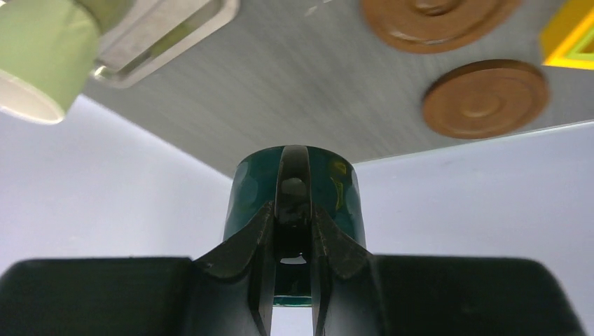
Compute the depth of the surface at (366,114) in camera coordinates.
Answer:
36.0 centimeters
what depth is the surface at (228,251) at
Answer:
8.2 centimeters
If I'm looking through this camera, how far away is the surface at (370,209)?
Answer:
51.0 centimeters
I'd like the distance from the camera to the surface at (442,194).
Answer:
44.6 centimeters
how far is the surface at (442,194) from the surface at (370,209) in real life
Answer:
11.5 centimeters
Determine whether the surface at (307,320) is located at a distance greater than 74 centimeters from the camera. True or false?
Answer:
false
